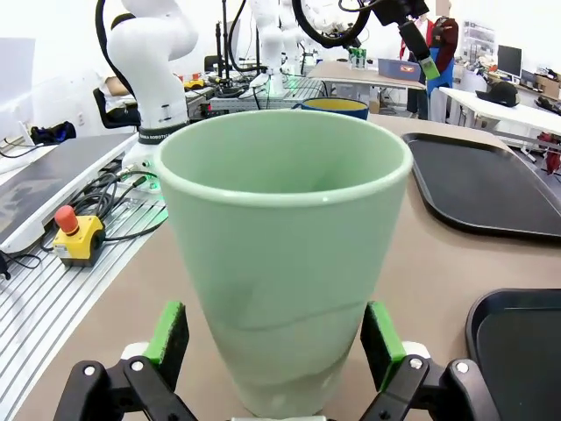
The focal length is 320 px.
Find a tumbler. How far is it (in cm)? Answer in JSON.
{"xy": [280, 254], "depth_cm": 7.9}
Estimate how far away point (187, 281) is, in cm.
27.3
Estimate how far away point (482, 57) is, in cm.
360.6
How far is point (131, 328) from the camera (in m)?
0.224
